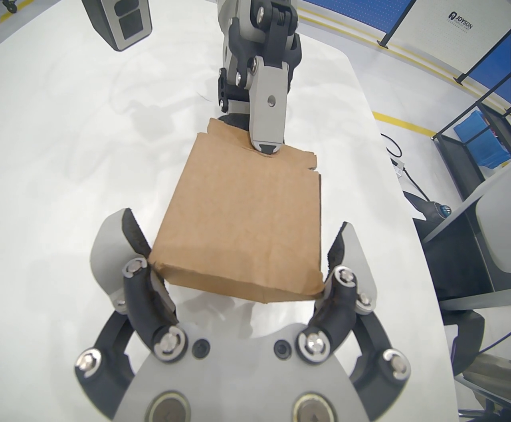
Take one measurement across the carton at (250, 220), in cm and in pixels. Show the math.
Real size ≈ 8.0 cm
Endpoints: (173, 194), (319, 244)
Size in pixels = √((319 - 173)² + (244 - 194)²) = 154 px
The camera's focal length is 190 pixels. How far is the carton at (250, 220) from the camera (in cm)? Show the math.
Distance from the camera = focal length · real size / size in pixels = 190 · 8.0 / 154 = 9.9 cm
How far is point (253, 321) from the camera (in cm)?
14.9
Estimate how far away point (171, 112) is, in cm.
22.2
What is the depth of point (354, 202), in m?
0.238
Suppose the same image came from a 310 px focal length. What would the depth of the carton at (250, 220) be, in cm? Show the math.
Distance from the camera = focal length · real size / size in pixels = 310 · 8.0 / 154 = 16.1 cm
